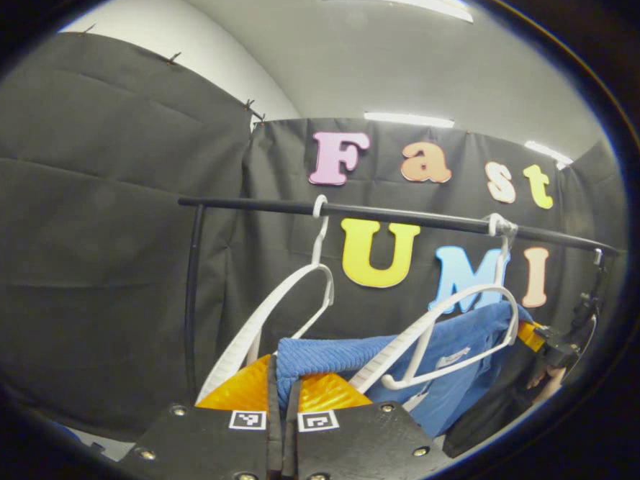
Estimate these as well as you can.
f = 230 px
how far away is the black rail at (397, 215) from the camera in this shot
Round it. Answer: From the lens, the black rail at (397, 215) is about 28 cm away.
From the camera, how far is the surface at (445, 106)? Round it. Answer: From the viewpoint of this photo, the surface at (445, 106) is 205 cm away.
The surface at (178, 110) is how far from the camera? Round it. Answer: From the viewpoint of this photo, the surface at (178, 110) is 76 cm away.
